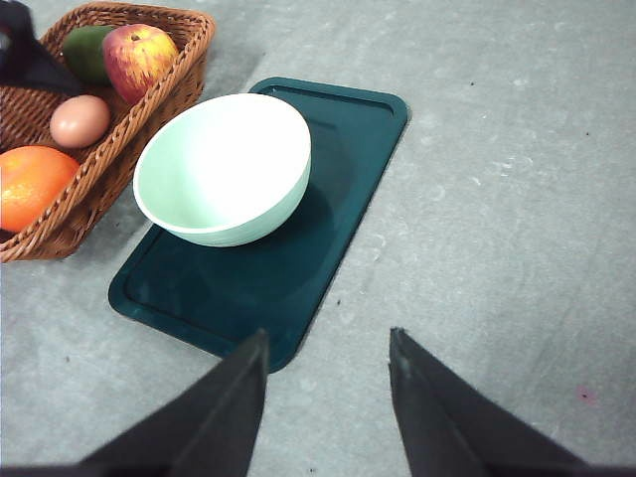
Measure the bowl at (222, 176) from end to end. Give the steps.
Physical size ≈ 12.5 cm
Edges: (135, 169), (309, 169)
Size in the image = 309 − 135 = 174 px
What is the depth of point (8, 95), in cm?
43.5
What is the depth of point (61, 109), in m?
0.413
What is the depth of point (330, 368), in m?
0.295
